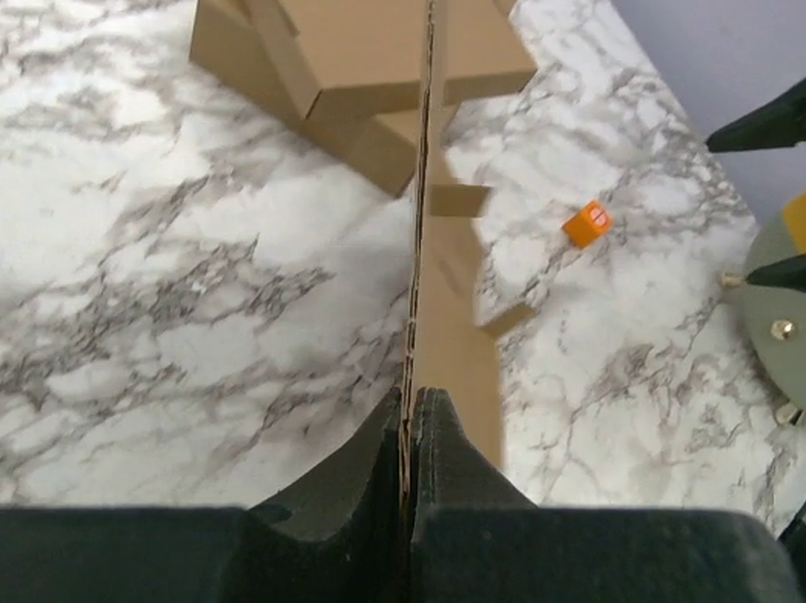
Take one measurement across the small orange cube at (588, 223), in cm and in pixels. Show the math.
Physical size: about 3.8 cm
Edge pixels: (571, 239), (604, 210)
Size in the image = sqrt((604 - 571)^2 + (239 - 210)^2) = 44 px
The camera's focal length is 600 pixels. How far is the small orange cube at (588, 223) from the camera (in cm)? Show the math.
Distance = focal length * physical size / size in the image = 600 * 3.8 / 44 = 51.8 cm
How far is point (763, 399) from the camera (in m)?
0.609
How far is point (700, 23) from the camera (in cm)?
74.8
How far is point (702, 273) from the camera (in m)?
0.640
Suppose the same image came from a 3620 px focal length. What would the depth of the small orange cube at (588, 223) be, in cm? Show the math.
Distance = focal length * physical size / size in the image = 3620 * 3.8 / 44 = 312.6 cm
